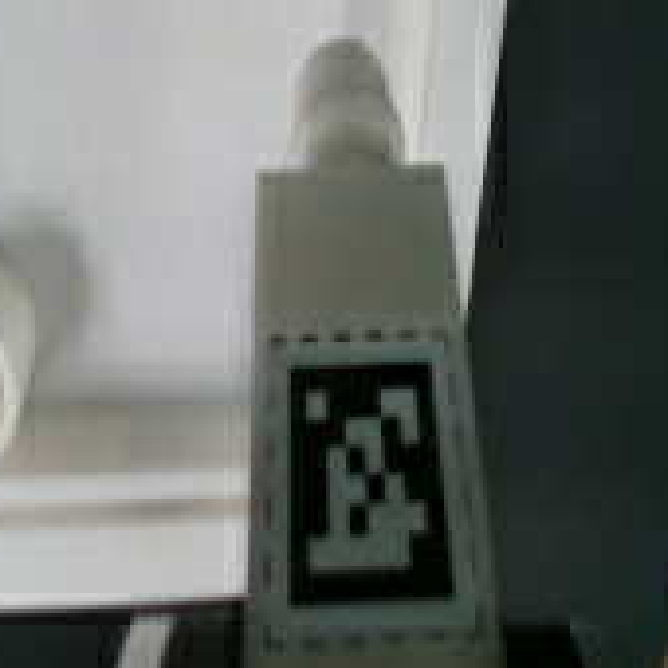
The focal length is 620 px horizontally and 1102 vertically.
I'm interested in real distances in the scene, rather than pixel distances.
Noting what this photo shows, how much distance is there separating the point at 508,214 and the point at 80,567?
16.8 centimetres

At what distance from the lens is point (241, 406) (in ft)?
0.76

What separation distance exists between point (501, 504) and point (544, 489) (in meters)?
0.02

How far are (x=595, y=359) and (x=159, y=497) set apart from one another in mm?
175

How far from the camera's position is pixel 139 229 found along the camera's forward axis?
8.18 inches

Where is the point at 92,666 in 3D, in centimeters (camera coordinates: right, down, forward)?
(-9.9, 7.7, 25.5)

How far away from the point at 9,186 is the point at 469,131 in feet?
0.47

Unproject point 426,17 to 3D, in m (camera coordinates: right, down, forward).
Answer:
(0.027, -0.052, 0.182)

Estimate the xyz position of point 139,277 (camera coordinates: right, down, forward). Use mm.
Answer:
(-67, -11, 212)

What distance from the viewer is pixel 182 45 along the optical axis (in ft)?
0.64

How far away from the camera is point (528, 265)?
0.786ft

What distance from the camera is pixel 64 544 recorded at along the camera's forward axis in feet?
0.68

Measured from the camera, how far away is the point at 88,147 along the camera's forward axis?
0.20 m

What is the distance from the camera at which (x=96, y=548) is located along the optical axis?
20.8 cm

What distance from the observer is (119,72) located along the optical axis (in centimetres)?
19.4

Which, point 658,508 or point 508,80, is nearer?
point 508,80

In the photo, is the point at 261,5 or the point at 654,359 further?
the point at 654,359

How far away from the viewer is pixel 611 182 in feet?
0.78

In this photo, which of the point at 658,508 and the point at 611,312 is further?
the point at 658,508

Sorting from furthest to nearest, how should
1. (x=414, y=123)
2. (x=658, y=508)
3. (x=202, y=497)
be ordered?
(x=658, y=508) → (x=202, y=497) → (x=414, y=123)

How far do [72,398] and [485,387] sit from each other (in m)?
0.16

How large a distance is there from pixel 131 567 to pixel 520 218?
157mm

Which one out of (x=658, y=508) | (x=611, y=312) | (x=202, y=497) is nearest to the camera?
(x=202, y=497)
